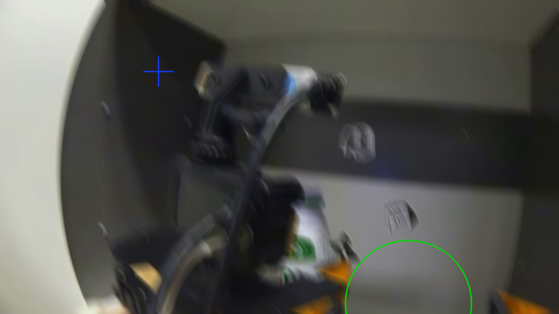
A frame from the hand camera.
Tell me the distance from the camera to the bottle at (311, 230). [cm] 29
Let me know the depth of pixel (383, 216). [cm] 37
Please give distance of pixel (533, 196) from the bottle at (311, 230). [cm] 25
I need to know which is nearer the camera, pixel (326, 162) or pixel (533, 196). pixel (533, 196)
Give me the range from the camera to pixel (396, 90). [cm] 37
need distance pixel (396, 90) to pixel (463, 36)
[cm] 12
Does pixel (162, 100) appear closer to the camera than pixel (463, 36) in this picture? no
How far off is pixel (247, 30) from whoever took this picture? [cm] 45
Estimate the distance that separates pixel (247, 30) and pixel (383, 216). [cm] 37
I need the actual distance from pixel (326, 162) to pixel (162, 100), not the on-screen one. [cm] 26
